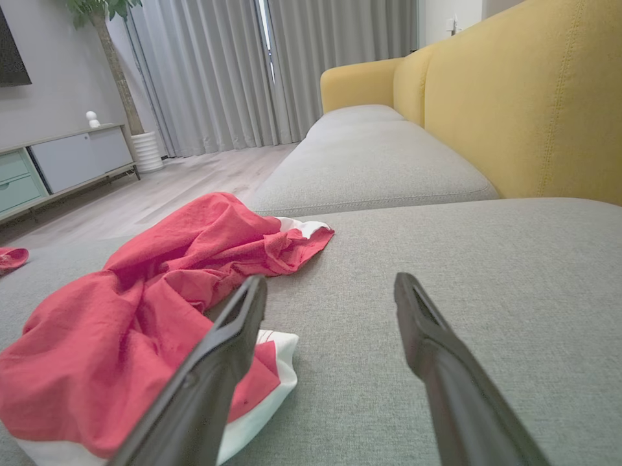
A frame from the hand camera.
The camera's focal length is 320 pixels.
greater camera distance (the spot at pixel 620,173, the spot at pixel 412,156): The spot at pixel 412,156.
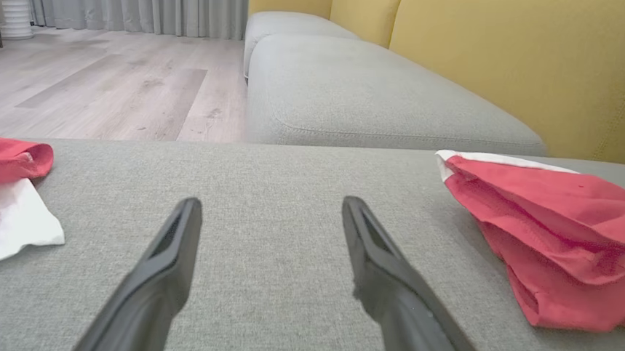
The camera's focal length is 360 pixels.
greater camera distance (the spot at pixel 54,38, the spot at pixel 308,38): The spot at pixel 54,38.
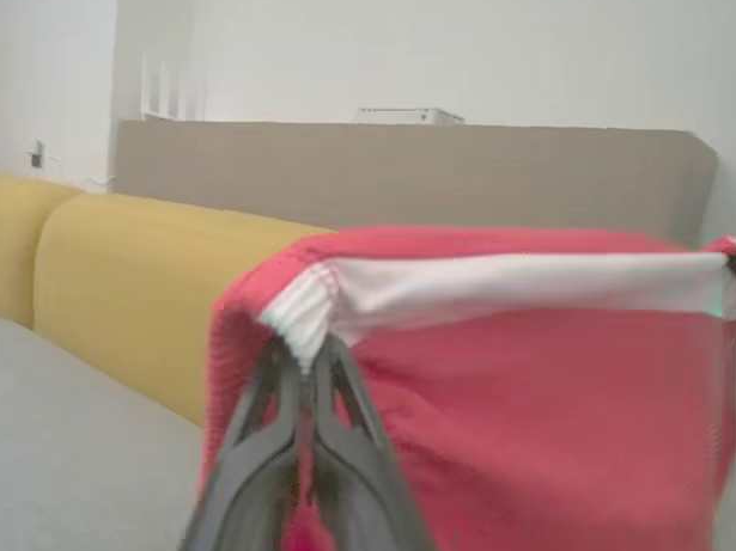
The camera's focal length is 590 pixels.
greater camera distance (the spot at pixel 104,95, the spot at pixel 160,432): The spot at pixel 104,95.
